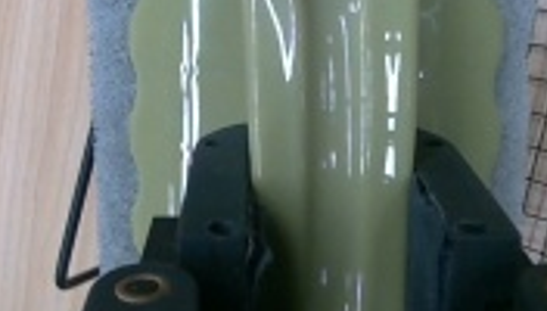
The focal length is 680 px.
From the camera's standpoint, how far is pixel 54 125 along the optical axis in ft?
1.193

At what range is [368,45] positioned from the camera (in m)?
0.087

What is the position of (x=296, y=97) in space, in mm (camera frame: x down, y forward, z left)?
(-7, 87, -3)

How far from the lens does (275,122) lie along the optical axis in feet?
0.287

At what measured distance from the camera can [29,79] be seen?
0.368 m

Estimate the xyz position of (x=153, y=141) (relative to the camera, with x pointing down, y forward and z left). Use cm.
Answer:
(-0.2, 11.3, 2.0)

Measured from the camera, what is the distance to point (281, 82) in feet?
0.285

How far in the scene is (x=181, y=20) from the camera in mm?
101

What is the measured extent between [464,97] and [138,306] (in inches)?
2.60

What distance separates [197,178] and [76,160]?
28.9cm

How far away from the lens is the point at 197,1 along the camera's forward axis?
9.7cm

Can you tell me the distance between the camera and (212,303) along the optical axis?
78 mm

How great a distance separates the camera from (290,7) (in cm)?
8.6

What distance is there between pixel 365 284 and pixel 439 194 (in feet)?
0.050

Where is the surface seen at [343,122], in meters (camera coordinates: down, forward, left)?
(-0.004, 0.088, -0.009)
